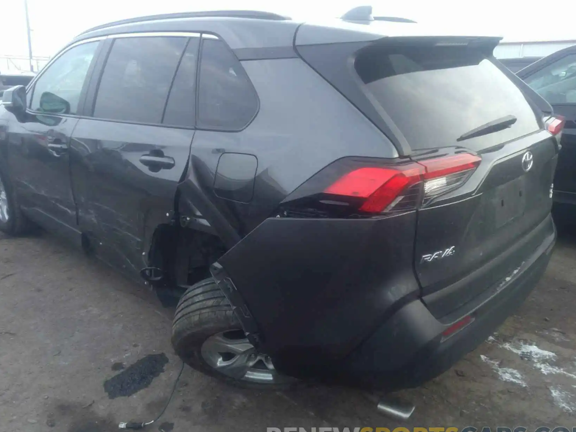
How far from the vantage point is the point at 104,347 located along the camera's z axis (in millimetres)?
3096

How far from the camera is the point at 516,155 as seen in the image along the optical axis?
7.35 feet

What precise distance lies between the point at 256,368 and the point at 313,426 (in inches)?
15.5

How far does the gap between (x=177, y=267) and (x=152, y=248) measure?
0.19 metres

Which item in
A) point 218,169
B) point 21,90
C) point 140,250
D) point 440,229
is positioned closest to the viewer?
point 440,229

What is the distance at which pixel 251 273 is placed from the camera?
2063 mm

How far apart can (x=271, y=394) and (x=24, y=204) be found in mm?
2852

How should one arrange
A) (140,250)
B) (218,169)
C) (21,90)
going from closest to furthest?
(218,169)
(140,250)
(21,90)

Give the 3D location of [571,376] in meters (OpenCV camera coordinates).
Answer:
(1.57, 0.89, 2.82)

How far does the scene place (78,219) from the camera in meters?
3.44

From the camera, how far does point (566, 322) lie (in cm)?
336

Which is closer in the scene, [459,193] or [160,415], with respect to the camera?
[459,193]

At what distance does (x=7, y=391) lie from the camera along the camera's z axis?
8.81 feet

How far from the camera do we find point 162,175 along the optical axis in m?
2.56

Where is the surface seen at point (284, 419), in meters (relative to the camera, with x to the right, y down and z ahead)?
(-0.02, 1.02, 2.51)

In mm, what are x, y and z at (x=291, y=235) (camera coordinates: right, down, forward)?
(14, 76, 1924)

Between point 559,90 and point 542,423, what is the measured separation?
9.99 feet

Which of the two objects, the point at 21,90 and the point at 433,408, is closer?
the point at 433,408

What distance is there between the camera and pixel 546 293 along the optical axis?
3738 mm

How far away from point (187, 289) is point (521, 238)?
1729 mm

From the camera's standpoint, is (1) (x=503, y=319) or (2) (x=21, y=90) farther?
(2) (x=21, y=90)

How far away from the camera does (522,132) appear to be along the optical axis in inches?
97.3

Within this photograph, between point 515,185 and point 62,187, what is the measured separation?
2.89m
